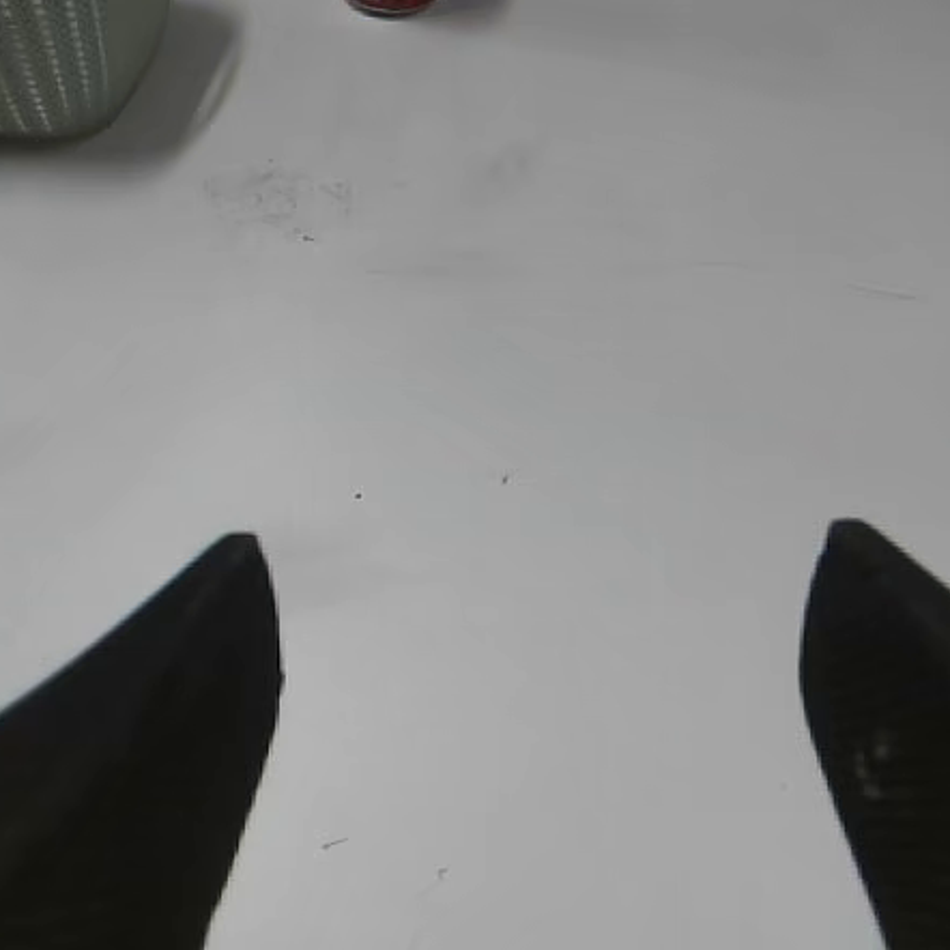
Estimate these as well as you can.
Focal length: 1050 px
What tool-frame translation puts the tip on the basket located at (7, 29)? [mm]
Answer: 201 left / 32 up / 335 forward
